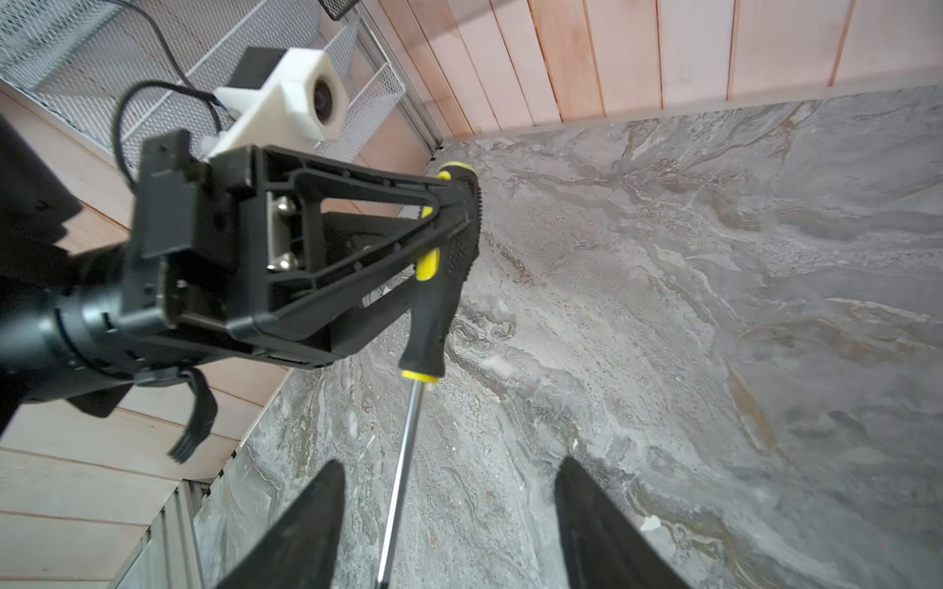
fingers-to-screwdriver at [443, 266] vertical offset, tool frame: 38 millimeters up
approach-axis distance from fingertips to the screwdriver at [443, 266]: 54 millimeters
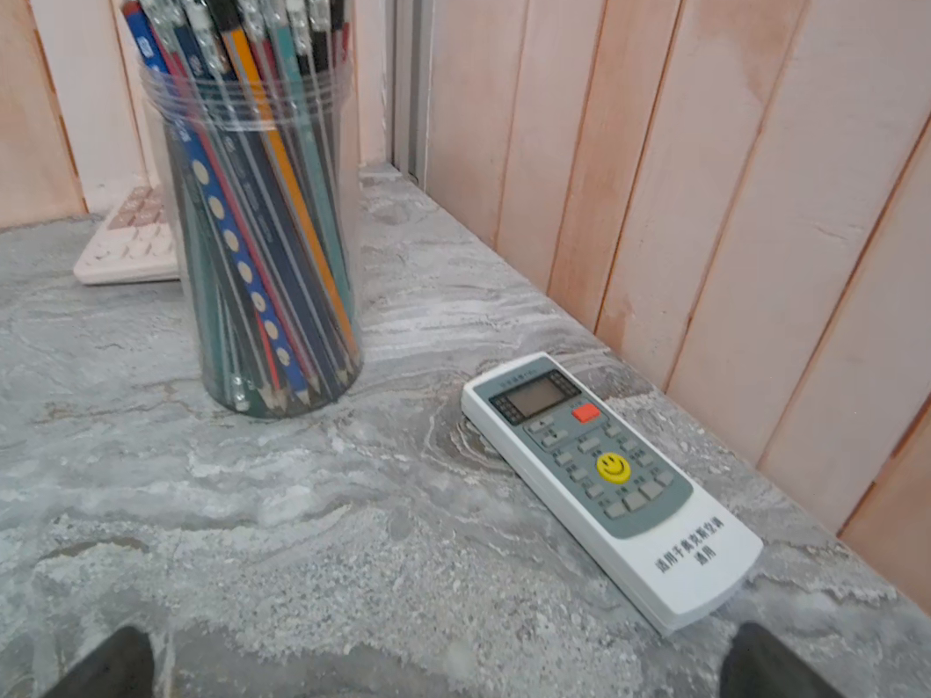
fingers-to-pencil jar at [261, 161] vertical offset, tool frame: 37 millimeters up
approach-axis distance from fingertips to the white remote at [678, 553]: 99 millimeters
